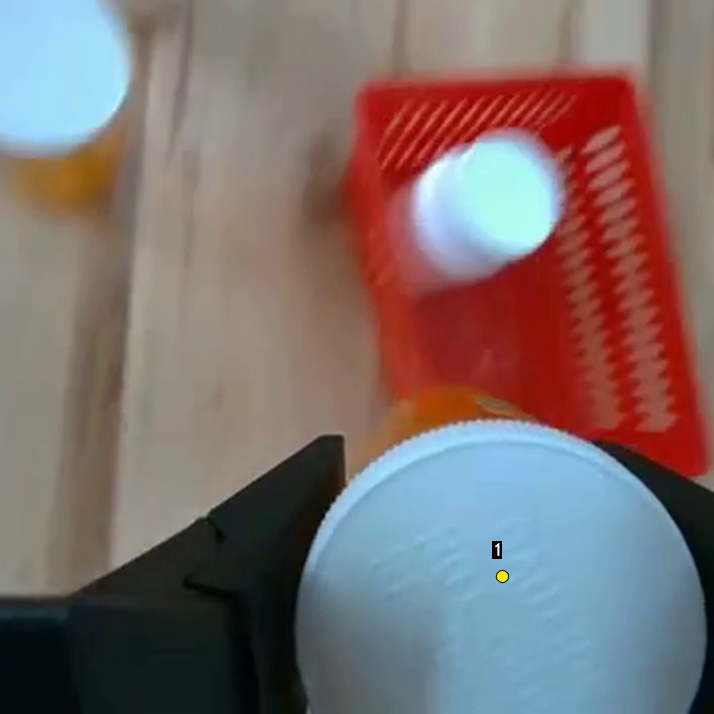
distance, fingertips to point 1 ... 43 millimeters
